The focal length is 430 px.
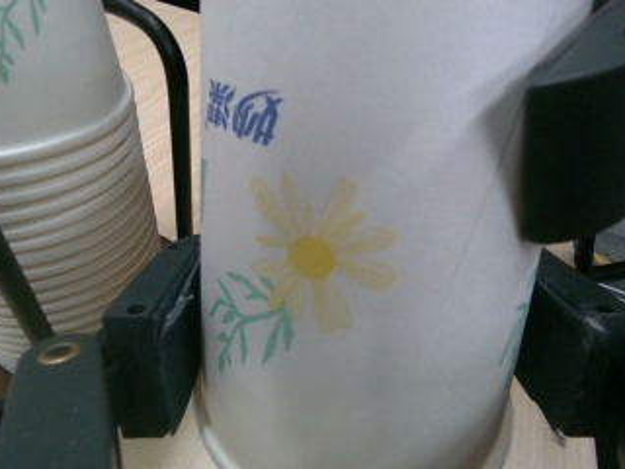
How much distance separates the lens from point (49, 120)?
0.099 metres

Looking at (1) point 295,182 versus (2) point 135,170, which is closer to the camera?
(1) point 295,182

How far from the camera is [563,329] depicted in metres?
0.062

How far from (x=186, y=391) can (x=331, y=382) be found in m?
0.027

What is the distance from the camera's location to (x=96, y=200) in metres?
0.119

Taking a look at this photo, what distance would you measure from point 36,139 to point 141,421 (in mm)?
73

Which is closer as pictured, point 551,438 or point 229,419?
point 229,419

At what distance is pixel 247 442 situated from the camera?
0.205ft

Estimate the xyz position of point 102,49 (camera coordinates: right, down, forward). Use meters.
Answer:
(-0.054, -0.048, 0.108)

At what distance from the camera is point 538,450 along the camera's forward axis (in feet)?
0.603

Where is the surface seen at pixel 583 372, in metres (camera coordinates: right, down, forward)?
(0.038, 0.019, 0.059)

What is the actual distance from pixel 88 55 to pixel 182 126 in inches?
1.57

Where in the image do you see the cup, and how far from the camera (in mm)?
(352, 243), 48 mm

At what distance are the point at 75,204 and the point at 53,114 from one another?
2.5cm

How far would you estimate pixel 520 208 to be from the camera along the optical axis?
0.050 m

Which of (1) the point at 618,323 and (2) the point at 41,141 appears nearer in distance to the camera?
(1) the point at 618,323

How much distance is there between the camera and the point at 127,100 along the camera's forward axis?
12.0 cm

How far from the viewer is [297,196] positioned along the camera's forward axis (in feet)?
0.156
